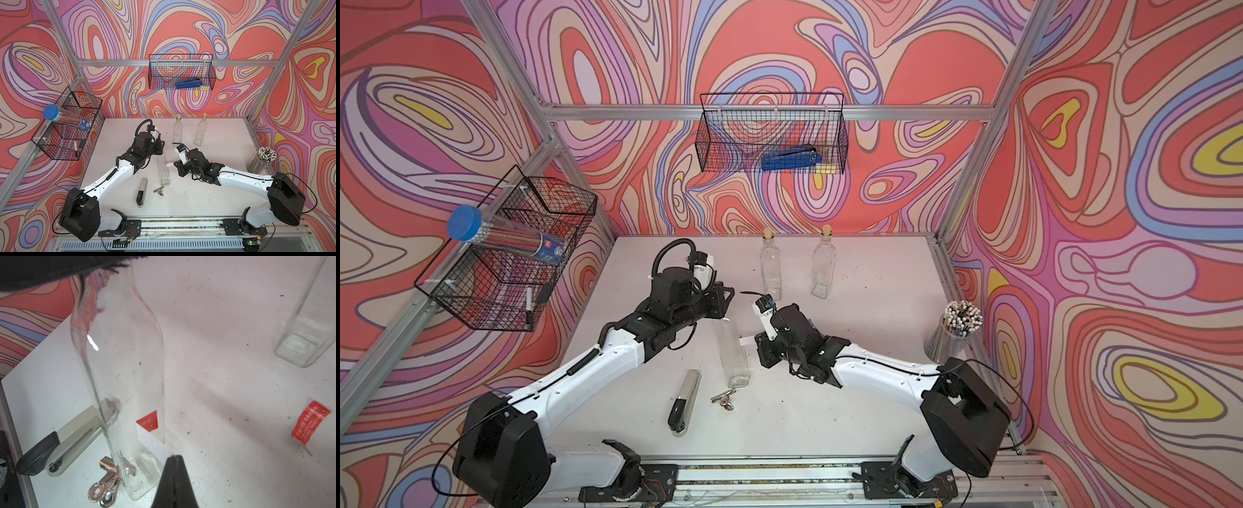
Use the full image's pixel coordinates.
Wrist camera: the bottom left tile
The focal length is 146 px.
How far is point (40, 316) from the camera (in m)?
0.453
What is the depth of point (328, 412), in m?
0.185
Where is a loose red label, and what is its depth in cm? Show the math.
Position in the image: (310, 424)
Endpoints: (296, 439), (322, 405)
Apparent size = √((322 - 296)² + (439 - 405)²) = 43 px
True size ≈ 5.5 cm
Distance = focal length × true size / apparent size = 146 × 5.5 / 43 = 18.7 cm
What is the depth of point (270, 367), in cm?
23.8
